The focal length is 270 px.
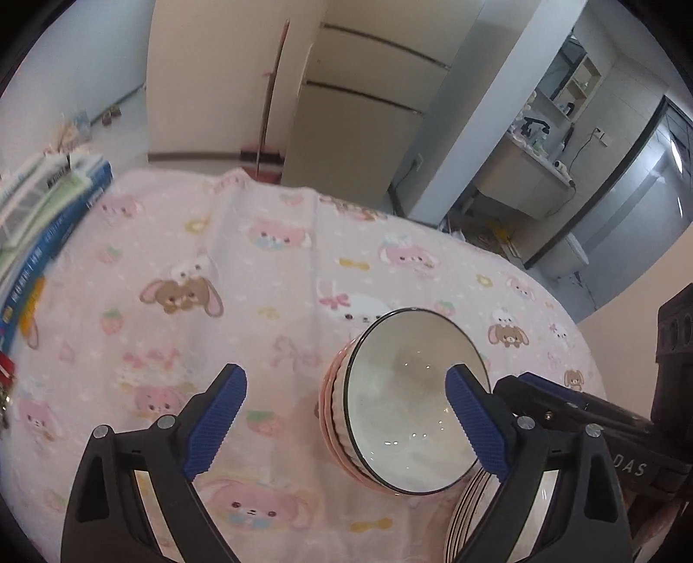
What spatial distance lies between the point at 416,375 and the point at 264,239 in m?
0.21

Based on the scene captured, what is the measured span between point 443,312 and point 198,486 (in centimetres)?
30.7

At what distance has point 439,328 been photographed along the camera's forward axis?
0.18 m

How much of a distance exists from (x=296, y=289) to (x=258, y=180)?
4.149ft

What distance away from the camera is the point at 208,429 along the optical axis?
0.07 m

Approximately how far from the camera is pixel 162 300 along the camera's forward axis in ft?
0.67

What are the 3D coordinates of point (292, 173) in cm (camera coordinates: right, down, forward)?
(-24.5, -54.2, 110.7)

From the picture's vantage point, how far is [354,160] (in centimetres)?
108.5

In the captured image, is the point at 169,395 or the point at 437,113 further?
the point at 437,113

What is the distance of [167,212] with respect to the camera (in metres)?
0.26

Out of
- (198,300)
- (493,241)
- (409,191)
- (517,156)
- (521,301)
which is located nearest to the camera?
(198,300)

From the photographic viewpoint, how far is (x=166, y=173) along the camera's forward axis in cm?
28.1

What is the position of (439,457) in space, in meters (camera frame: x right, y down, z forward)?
(0.063, 0.111, 0.147)

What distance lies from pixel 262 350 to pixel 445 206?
60.31 inches

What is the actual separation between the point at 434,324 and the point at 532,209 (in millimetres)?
1924

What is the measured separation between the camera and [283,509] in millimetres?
147

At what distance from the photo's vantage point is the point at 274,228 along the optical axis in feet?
0.96

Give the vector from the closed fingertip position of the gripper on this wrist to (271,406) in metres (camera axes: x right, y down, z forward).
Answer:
(-0.059, 0.055, 0.061)

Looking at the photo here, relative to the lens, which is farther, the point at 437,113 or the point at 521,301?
the point at 437,113

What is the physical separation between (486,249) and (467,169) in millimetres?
788

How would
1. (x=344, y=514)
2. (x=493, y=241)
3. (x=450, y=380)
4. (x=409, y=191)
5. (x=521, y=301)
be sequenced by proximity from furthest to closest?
(x=493, y=241), (x=409, y=191), (x=521, y=301), (x=344, y=514), (x=450, y=380)

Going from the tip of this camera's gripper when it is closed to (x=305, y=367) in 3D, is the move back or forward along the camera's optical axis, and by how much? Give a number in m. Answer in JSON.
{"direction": "forward", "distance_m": 0.087}

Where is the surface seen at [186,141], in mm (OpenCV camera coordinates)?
(-966, -909, 1203)

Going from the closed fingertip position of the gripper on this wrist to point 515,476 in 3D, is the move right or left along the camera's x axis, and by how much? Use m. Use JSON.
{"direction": "right", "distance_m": 0.045}

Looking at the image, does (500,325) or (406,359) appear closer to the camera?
(406,359)

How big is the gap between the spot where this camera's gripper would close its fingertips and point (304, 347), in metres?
0.10

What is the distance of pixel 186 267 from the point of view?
9.06 inches
